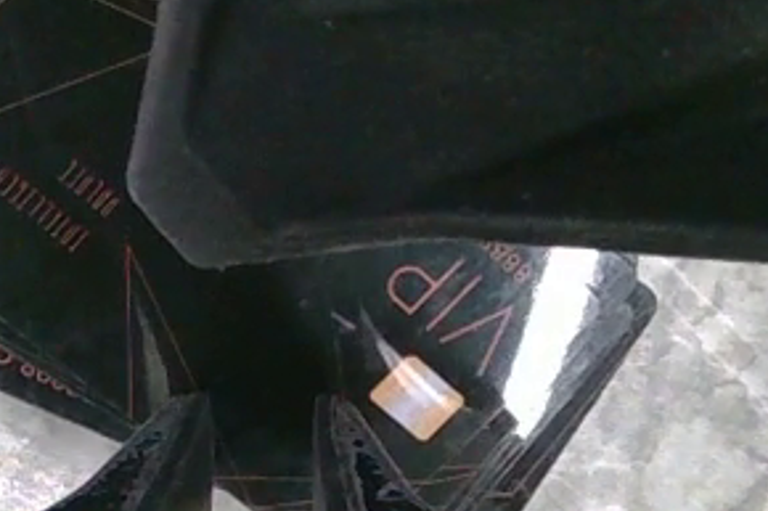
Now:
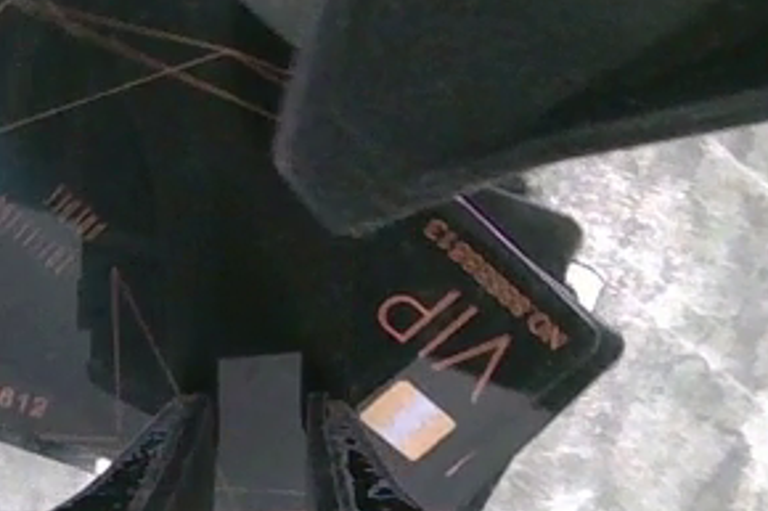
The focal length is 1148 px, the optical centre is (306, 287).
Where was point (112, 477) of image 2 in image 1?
on the gripper
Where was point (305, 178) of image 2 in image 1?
moved
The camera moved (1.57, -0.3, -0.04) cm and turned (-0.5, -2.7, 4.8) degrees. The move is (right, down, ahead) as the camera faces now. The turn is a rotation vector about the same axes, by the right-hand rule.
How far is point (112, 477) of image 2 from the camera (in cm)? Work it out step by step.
Same point in image 1: it moves with the camera, so can't triangulate
Depth ≈ 11.2 cm
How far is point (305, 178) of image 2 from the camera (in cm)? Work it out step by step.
Same point in image 1: it moved, so can't triangulate
Depth ≈ 12.3 cm
